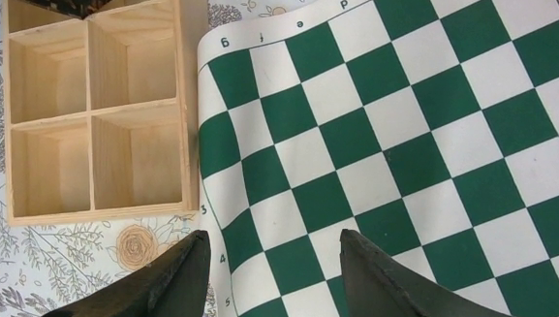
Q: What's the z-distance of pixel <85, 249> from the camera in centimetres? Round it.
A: Approximately 36 centimeters.
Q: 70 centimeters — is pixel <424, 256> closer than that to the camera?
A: yes
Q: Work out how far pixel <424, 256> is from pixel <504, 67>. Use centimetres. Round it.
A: It comes to 14 centimeters.
